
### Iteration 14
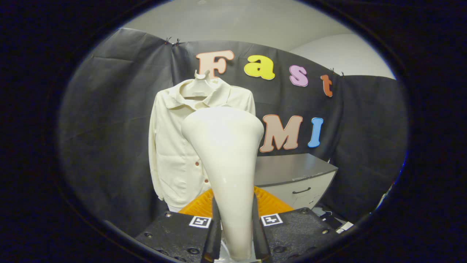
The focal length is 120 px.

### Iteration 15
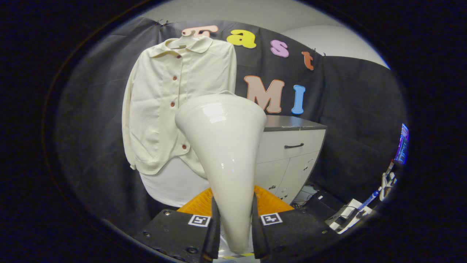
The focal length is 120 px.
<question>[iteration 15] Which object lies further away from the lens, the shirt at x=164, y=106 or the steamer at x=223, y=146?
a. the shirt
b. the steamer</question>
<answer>a.</answer>
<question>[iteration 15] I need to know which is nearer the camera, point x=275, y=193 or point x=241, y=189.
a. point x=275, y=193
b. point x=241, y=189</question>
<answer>b.</answer>
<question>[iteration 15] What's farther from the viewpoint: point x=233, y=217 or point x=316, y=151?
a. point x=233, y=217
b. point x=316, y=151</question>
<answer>b.</answer>
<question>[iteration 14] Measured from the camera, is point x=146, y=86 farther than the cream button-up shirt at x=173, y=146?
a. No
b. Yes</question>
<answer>b.</answer>
